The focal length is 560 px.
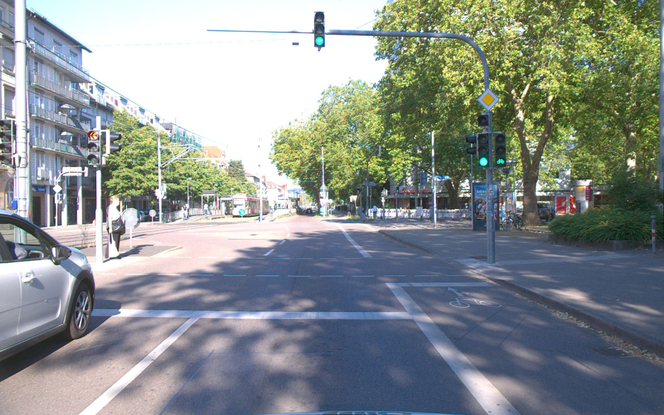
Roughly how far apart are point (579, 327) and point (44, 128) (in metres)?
56.9

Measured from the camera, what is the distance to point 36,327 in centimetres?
520

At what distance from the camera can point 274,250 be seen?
64.4 ft

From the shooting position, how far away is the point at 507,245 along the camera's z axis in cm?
1877

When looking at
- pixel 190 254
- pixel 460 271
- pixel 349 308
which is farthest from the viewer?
pixel 190 254

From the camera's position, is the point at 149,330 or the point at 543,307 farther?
the point at 543,307

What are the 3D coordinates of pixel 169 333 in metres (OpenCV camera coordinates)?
(-2.02, 1.48, 6.71)

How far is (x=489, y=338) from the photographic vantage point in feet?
21.9

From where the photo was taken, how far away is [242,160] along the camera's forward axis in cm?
5543

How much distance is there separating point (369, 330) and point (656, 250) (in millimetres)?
11505

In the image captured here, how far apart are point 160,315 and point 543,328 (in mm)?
5181

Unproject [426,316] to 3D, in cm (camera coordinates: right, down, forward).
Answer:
(127, 152, 797)

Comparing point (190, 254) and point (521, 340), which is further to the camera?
point (190, 254)

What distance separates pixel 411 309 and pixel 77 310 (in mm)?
4593

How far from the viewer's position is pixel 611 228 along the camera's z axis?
644 inches

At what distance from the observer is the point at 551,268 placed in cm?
1269

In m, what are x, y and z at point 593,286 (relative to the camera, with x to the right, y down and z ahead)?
(4.43, 1.35, 9.66)

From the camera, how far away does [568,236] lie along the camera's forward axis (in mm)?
18730

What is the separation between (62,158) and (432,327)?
59.8 meters

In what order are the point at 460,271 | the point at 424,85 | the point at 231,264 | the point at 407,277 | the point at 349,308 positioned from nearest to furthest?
the point at 349,308
the point at 407,277
the point at 460,271
the point at 231,264
the point at 424,85

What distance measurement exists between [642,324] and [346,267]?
807 cm

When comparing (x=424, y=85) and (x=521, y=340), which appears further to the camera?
(x=424, y=85)

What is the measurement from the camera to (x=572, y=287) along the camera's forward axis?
31.4ft
